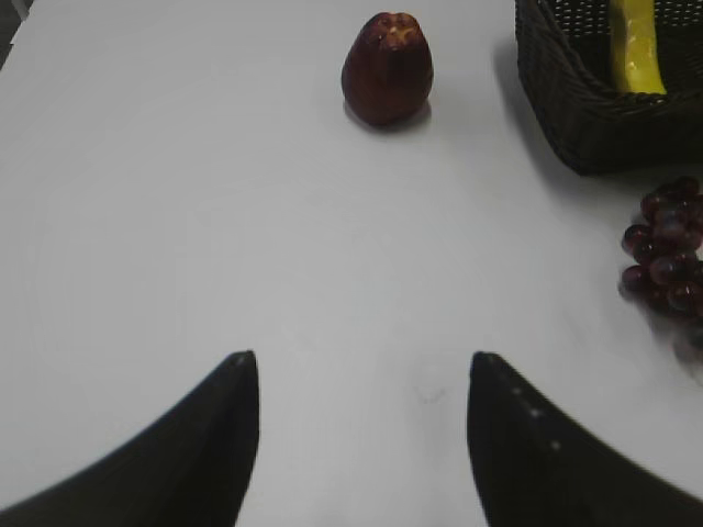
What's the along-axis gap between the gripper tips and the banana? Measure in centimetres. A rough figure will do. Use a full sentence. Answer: Looking down the gripper's axis, the fingertips are behind the banana by 35 centimetres.
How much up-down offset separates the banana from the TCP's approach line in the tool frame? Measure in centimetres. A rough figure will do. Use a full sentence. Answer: The up/down offset of the banana from the tool axis, in the tool frame, is 7 centimetres up.
